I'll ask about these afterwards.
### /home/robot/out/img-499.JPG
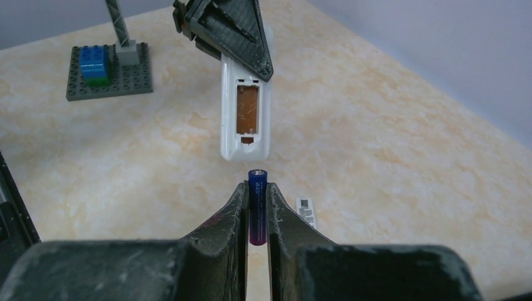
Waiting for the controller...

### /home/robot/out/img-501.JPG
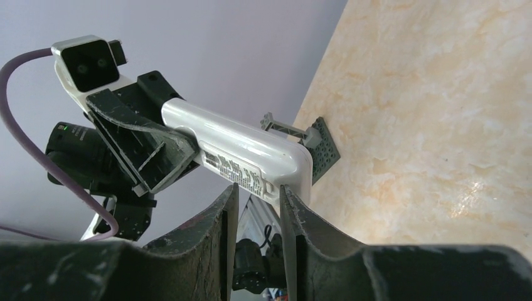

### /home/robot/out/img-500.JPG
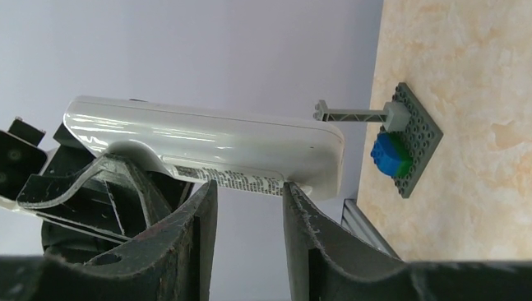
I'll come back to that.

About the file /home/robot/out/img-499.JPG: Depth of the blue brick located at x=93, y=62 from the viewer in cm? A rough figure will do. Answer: In camera coordinates, the blue brick located at x=93, y=62 has a depth of 42cm.
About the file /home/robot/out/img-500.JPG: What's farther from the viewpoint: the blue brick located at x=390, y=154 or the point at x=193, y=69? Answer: Of the blue brick located at x=390, y=154 and the point at x=193, y=69, the more distant from the viewpoint is the point at x=193, y=69.
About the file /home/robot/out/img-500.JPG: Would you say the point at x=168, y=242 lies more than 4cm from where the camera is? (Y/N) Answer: Y
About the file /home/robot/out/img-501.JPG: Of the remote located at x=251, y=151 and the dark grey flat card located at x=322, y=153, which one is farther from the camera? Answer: Measured from the camera, the farther of the dark grey flat card located at x=322, y=153 and the remote located at x=251, y=151 is the dark grey flat card.
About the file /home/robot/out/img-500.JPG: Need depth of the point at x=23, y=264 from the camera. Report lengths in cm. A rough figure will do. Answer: Seen from the camera, the point at x=23, y=264 lies at a depth of 3cm.
